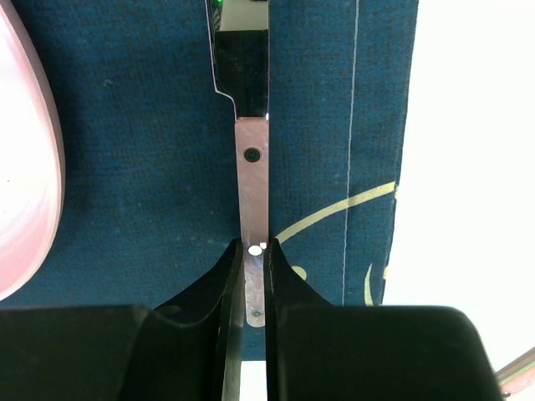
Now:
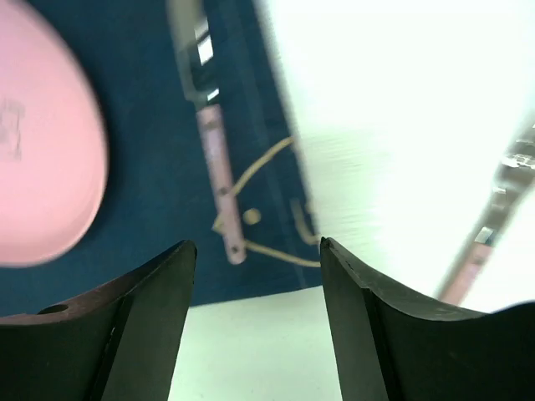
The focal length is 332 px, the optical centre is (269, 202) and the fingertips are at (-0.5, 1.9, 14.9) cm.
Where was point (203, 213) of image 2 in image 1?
[220, 260]
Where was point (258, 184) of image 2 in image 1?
[315, 238]
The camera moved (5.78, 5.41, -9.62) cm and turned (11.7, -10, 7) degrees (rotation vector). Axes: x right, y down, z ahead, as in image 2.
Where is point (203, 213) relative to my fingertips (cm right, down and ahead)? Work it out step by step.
Match in image 1: (220, 260)
Lens distortion: small
Without the rotation = (220, 260) rotated by (-11.7, 10, -7) degrees = (289, 335)
Shift in y = 335 - 213 = 122 px
Pixels from centre = 335 - 202 = 133 px
Depth = (focal length * move down - pixels from centre * move ahead) / shift = (332 * 5.41 - 133 * (-9.62)) / 122 = (1796.12 - (-1279.46)) / 122 = 3075.58 / 122 = 25.2 cm
Right of the camera = (x - centre x) * depth / focal length = (203 - 269) * 25.2 / 332 = -5.0 cm
Down from the camera = (y - centre y) * depth / focal length = (213 - 202) * 25.2 / 332 = 0.8 cm
From the fingertips = (right, down, depth) - fingertips = (-5.0, 0.8, 25.2) - (-0.5, 1.9, 14.9) = (-4.5, -1.1, 10.3) cm
Would the fingertips close on that exact spot? no
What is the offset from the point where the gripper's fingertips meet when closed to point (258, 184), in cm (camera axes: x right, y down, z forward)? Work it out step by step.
Match in image 1: (315, 238)
Lens distortion: small
Without the rotation = (315, 238) rotated by (-11.7, 10, -7) degrees = (389, 302)
Shift in x = 389 - 258 = 131 px
Pixels from centre = 389 - 269 = 120 px
Depth = (focal length * move right - pixels from centre * move ahead) / shift = (332 * 5.78 - 120 * (-9.62)) / 131 = (1918.96 - (-1154.4)) / 131 = 3073.36 / 131 = 23.5 cm
Right of the camera = (x - centre x) * depth / focal length = (258 - 269) * 23.5 / 332 = -0.8 cm
Down from the camera = (y - centre y) * depth / focal length = (184 - 202) * 23.5 / 332 = -1.3 cm
From the fingertips = (right, down, depth) - fingertips = (-0.8, -1.3, 23.5) - (-0.5, 1.9, 14.9) = (-0.3, -3.2, 8.6) cm
Would the fingertips close on that exact spot? no
